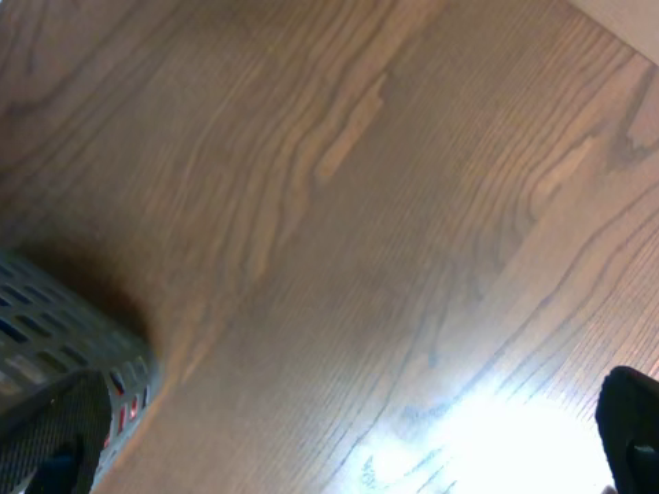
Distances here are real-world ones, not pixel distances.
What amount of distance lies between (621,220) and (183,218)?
0.410 m

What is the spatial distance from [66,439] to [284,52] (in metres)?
0.401

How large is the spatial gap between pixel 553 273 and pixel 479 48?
0.222 m

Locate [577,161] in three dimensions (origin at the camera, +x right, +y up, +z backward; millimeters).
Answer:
(232, 80, -400)

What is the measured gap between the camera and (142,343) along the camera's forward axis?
41.1 cm

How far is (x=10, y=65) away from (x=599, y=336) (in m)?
0.611

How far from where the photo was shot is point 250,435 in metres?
0.421

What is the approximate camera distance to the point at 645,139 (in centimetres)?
39.6

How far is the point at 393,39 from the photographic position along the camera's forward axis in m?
0.412

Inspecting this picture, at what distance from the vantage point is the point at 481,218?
40.7 centimetres

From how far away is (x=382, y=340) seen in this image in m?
0.413

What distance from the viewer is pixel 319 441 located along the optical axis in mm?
417

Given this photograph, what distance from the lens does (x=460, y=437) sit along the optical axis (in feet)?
1.338

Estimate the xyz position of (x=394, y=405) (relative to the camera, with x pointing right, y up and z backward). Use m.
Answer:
(0.061, -0.148, -0.412)

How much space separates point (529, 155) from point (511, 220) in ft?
0.206

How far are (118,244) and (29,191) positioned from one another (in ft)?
0.326

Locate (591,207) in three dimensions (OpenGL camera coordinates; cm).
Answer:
(24.5, 3.7, -40.0)

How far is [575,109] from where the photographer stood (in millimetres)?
400
